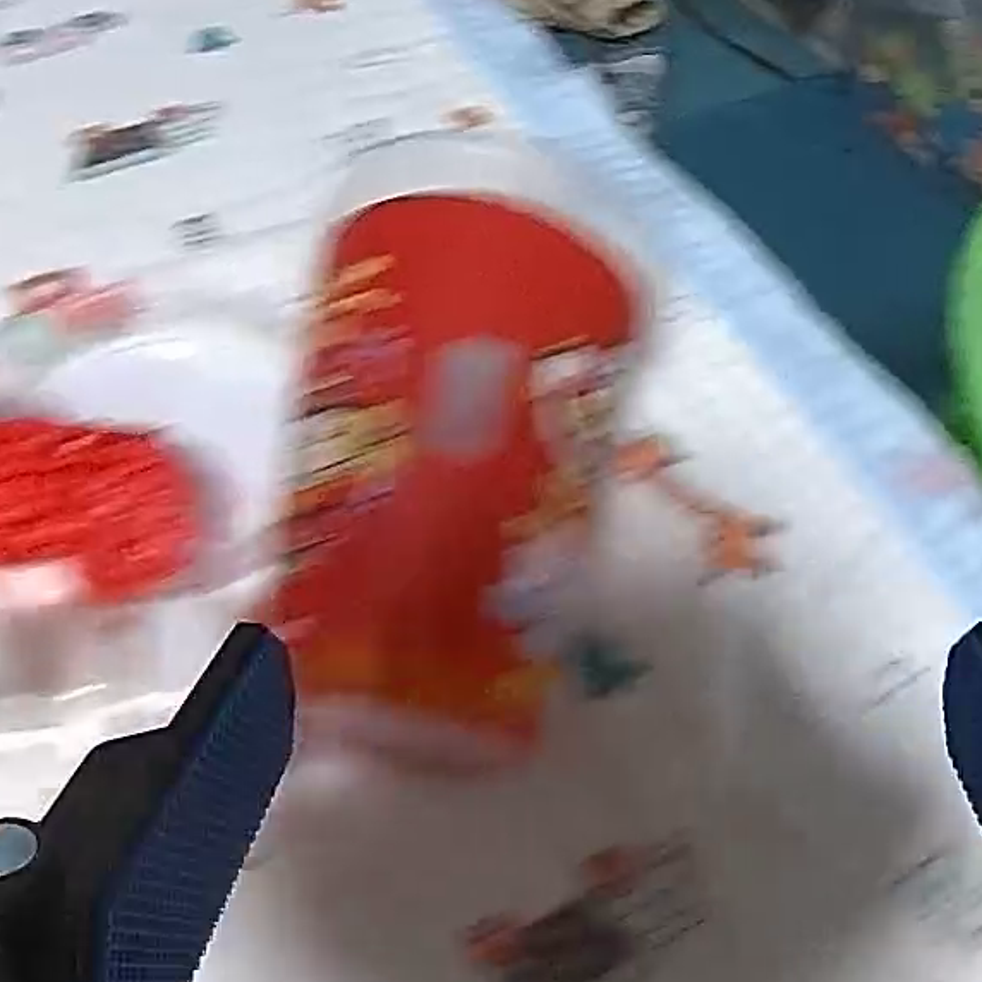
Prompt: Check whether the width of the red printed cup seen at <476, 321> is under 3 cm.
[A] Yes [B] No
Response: B

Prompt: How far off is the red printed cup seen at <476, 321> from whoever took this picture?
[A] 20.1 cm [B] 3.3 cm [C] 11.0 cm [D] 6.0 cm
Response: A

